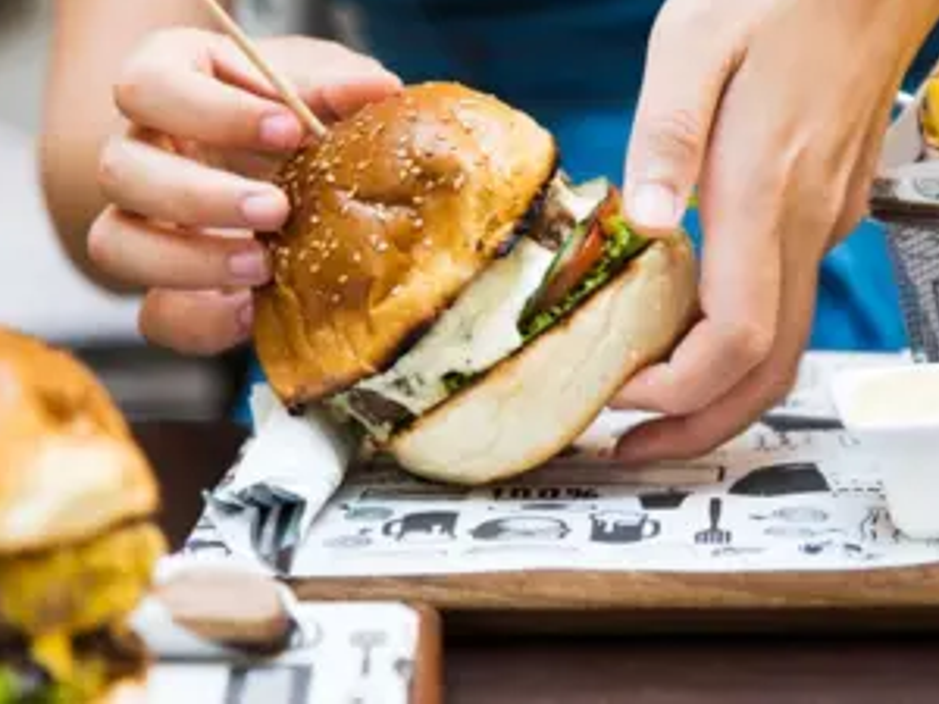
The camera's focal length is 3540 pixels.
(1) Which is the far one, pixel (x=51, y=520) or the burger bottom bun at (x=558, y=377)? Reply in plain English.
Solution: The burger bottom bun at (x=558, y=377) is further.
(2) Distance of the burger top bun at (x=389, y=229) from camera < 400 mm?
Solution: no
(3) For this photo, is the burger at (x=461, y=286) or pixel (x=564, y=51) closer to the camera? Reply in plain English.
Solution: It's the burger at (x=461, y=286).
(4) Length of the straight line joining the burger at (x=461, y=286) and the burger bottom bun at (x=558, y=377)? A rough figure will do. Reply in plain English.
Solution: Looks like 39 mm.
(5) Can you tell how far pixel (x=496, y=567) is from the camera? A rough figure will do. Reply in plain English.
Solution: Estimated at 995 mm.
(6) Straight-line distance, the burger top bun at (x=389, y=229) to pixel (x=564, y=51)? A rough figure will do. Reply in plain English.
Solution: They're about 270 mm apart.
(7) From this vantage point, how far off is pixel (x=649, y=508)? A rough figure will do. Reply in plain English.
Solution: The camera is 1040 mm from pixel (x=649, y=508).
